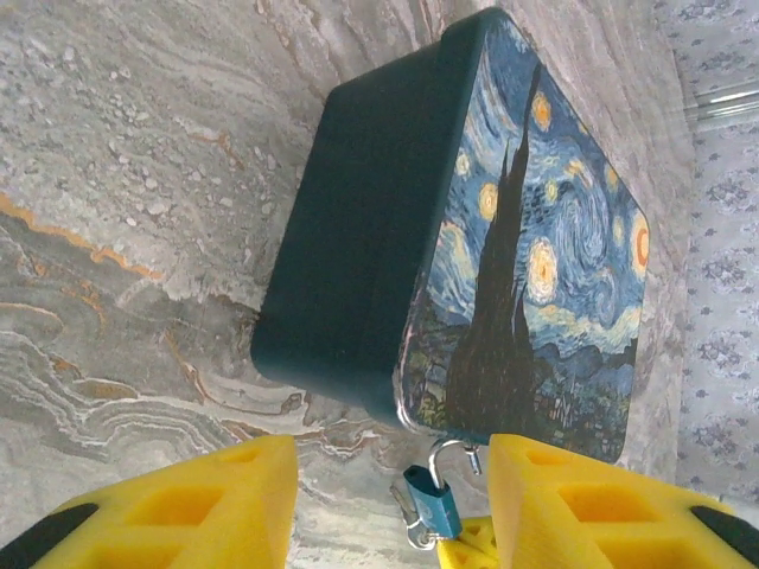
Query: To point the jaws dead-on at the box seen at <357, 227>, how much should they move horizontally and vertically in the gripper's own frame?
Result: 1.1 centimeters to the left / 2.6 centimeters up
Query: Along the gripper's pointing direction, would the box seen at <357, 227> lie beyond a 5 centimeters advance? Return a boolean.
Result: true
